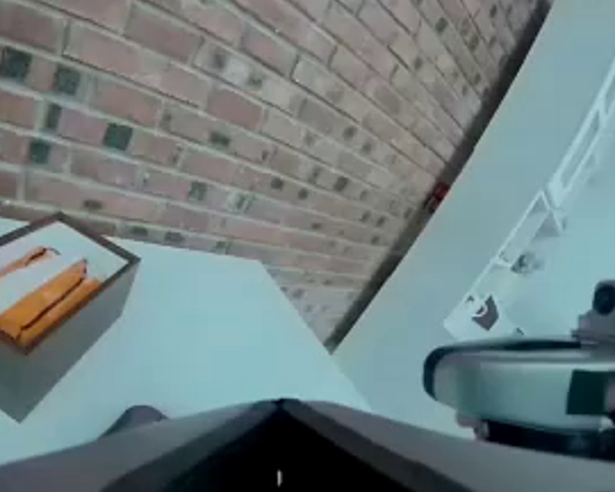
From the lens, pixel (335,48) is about 61.9 cm away.
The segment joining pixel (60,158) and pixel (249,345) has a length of 41.7 cm.
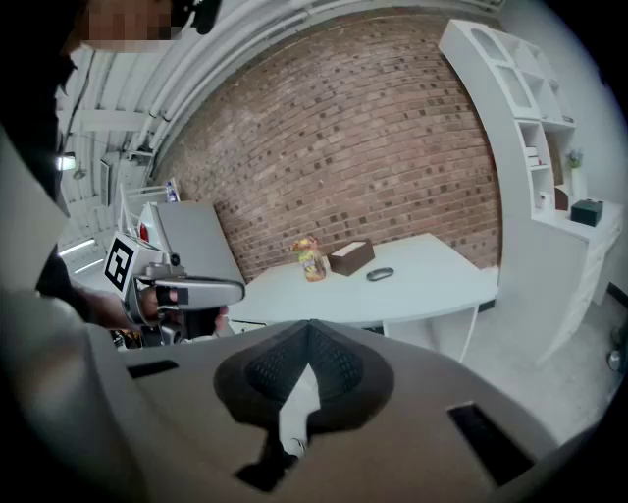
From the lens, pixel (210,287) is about 14.2 cm away.
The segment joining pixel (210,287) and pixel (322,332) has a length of 13.1 cm.
